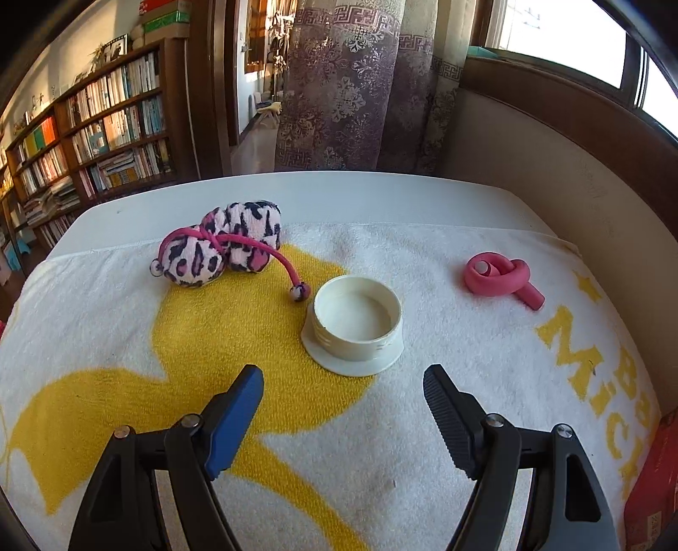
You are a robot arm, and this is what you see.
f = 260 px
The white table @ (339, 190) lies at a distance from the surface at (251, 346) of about 21.7 centimeters.
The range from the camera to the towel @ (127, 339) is 13.4 centimeters.
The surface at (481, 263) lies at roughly 19.0 centimeters from the camera.
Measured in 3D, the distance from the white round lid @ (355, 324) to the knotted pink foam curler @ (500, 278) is 12.3 centimeters.
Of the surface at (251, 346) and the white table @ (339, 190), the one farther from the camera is the white table @ (339, 190).
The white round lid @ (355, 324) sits 14.2 centimeters from the camera.
